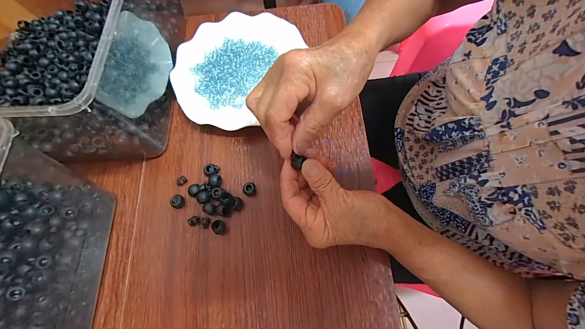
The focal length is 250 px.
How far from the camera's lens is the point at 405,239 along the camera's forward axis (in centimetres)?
23.0

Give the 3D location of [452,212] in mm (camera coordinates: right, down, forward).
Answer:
(198, 59, 309)

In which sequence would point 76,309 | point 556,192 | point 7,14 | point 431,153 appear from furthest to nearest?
point 7,14 → point 431,153 → point 76,309 → point 556,192

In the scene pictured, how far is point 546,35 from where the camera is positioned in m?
0.191

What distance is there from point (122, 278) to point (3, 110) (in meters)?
0.194

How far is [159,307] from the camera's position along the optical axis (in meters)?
0.268

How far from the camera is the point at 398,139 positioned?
14.93 inches

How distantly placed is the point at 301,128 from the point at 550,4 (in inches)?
8.34

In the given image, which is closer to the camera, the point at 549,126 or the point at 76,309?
the point at 549,126

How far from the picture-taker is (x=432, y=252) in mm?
234

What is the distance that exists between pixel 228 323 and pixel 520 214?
0.293 metres

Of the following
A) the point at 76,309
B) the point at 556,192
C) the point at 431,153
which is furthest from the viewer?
the point at 431,153

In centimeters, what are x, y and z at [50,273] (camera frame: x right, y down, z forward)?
(-22.0, 10.0, 22.8)

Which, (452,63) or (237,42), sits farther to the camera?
(237,42)

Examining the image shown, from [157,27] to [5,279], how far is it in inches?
12.75

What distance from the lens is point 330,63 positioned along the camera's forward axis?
0.636 feet

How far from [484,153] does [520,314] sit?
157mm

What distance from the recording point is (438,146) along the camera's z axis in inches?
12.70

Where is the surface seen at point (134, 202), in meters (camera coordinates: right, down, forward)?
(-0.194, 0.046, 0.307)

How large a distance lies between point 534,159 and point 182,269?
13.78 inches

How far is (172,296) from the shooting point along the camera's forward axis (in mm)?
271

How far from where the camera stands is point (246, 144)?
32.5 cm

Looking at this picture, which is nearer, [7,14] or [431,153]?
[431,153]
